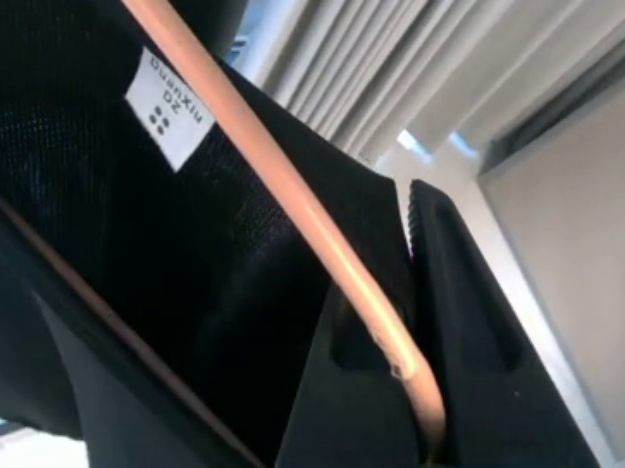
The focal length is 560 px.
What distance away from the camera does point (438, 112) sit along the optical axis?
1.329 metres

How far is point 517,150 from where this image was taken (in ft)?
4.896

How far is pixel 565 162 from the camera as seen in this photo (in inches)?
52.73

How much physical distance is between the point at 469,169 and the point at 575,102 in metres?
0.326

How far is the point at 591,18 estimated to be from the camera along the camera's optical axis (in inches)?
43.56

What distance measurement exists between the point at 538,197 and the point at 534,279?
223 mm

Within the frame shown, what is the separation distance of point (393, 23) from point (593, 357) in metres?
0.987

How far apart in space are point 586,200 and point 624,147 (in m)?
0.156

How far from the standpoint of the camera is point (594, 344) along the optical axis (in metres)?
1.353

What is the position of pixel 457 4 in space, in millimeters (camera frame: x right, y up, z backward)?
(255, 403, -941)

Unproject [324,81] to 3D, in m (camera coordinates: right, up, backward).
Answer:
(0.026, 0.292, -1.056)

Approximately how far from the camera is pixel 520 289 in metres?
1.446

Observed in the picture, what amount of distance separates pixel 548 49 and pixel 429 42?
0.341 metres

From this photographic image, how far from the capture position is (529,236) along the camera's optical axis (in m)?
1.449

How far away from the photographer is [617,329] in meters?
1.301

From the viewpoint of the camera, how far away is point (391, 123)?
1245 mm

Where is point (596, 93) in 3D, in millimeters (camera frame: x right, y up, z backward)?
(704, 347, -1308)

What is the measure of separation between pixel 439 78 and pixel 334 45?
271mm
